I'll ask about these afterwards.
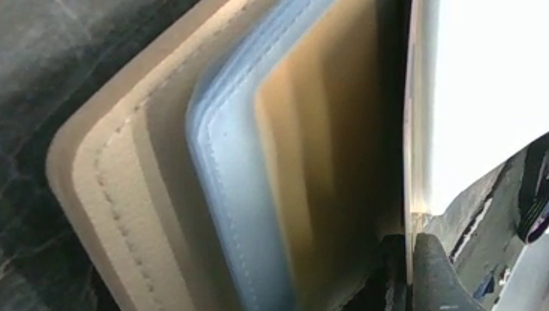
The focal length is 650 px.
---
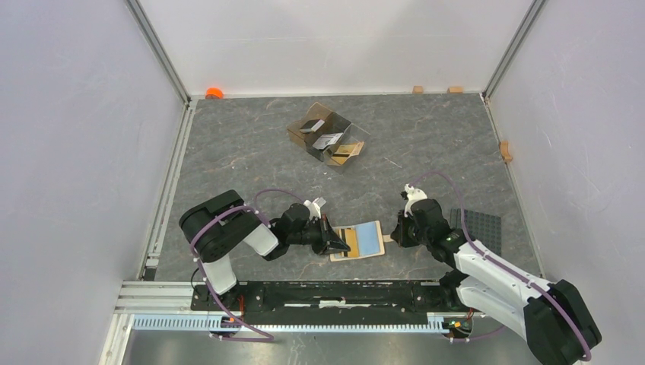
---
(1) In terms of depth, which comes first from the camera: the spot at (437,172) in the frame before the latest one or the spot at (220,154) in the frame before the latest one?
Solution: Of the spot at (437,172) in the frame before the latest one and the spot at (220,154) in the frame before the latest one, the one in front from the camera's view is the spot at (220,154) in the frame before the latest one.
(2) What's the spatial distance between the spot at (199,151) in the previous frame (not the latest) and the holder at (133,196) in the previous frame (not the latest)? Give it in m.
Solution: The real-world distance between the spot at (199,151) in the previous frame (not the latest) and the holder at (133,196) in the previous frame (not the latest) is approximately 0.009 m.
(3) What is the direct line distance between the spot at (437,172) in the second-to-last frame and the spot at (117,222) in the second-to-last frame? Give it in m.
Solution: Straight-line distance, the spot at (437,172) in the second-to-last frame to the spot at (117,222) in the second-to-last frame: 0.094 m.
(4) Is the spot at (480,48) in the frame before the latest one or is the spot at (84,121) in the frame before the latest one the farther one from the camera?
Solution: Given the spot at (480,48) in the frame before the latest one and the spot at (84,121) in the frame before the latest one, the farther one from the lens is the spot at (480,48) in the frame before the latest one.
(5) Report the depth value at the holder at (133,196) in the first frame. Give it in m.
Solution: The depth at the holder at (133,196) in the first frame is 0.076 m.
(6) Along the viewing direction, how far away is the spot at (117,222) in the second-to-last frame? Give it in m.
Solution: The spot at (117,222) in the second-to-last frame lies at roughly 0.076 m from the camera.
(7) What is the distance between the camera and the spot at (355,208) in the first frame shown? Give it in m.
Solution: The z-distance from the camera to the spot at (355,208) in the first frame shown is 0.119 m.
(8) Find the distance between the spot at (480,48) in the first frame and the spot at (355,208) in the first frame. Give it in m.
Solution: The spot at (355,208) in the first frame lies at a distance from the spot at (480,48) in the first frame of about 0.055 m.
